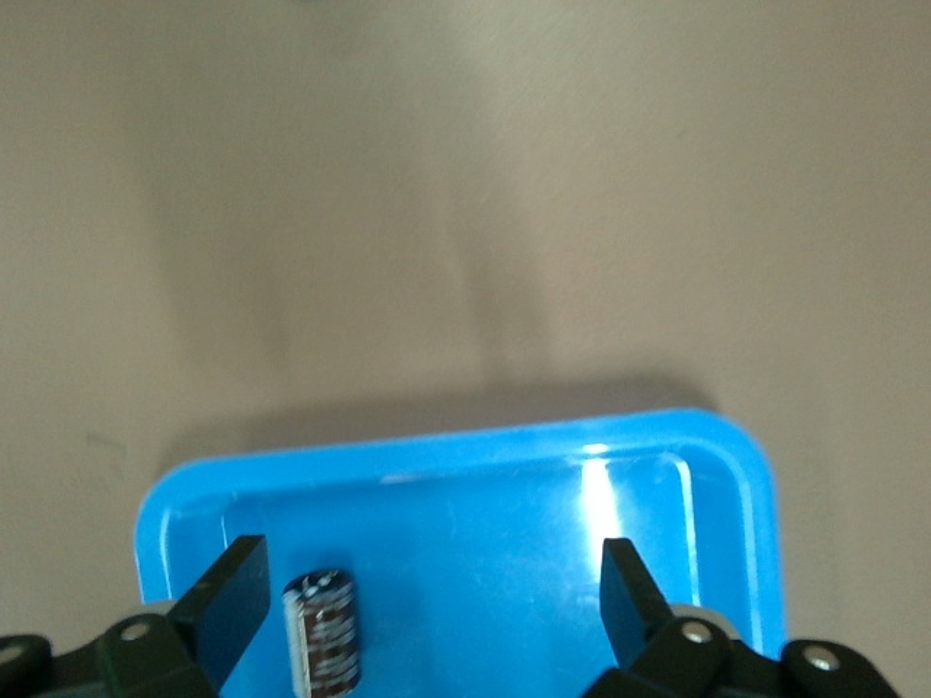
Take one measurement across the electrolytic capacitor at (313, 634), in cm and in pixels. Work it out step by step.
Real size ≈ 2.7 cm
Opposite edges: (288, 636), (355, 632)
Apparent size = √((355 - 288)² + (636 - 632)²) = 67 px
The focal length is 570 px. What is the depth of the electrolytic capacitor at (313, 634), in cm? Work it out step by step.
Depth = focal length × real size / apparent size = 570 × 2.7 / 67 = 23.0 cm
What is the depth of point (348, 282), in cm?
25.3
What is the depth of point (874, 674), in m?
0.09
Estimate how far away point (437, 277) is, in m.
0.25
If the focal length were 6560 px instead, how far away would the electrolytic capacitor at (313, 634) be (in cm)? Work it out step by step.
Depth = focal length × real size / apparent size = 6560 × 2.7 / 67 = 264.4 cm
